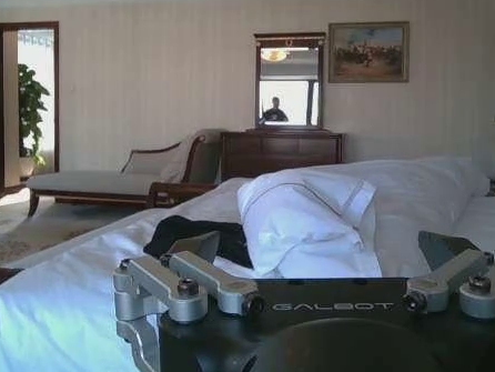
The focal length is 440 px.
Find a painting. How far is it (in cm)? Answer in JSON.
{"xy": [366, 51], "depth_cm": 436.0}
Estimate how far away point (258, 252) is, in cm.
97.6
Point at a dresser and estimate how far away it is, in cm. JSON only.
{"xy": [255, 151], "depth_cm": 410.2}
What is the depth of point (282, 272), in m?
0.919
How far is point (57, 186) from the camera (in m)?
4.160
